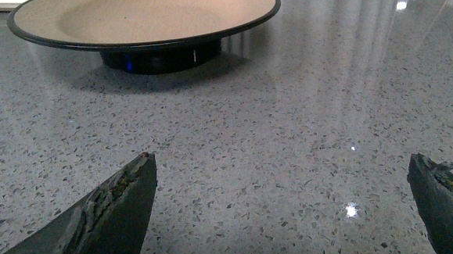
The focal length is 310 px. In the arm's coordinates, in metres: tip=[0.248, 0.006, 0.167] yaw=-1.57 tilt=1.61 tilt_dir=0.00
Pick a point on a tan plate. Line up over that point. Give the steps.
Tan plate: pixel (143, 11)
Spot straight below the gripper: (274, 253)
Error right in the image ≈ -0.121 m
Error up in the image ≈ 0.253 m
Image right, in the arm's axes = (cos(yaw), sin(yaw)) = (cos(-1.57), sin(-1.57)) = (0.001, -1.000)
Image up, in the arm's axes = (-sin(yaw), cos(yaw)) = (1.000, 0.001)
Move = error right * image right + error up * image up = -0.121 * (0.001, -1.000) + 0.253 * (1.000, 0.001) = (0.253, 0.121) m
Target = tip + move = (0.248, 0.006) + (0.253, 0.121) = (0.501, 0.127) m
Length of the move = sqrt(0.253^2 + 0.121^2) = 0.280 m
Lined up already (within 0.02 m)? 0.280 >= 0.02, so no
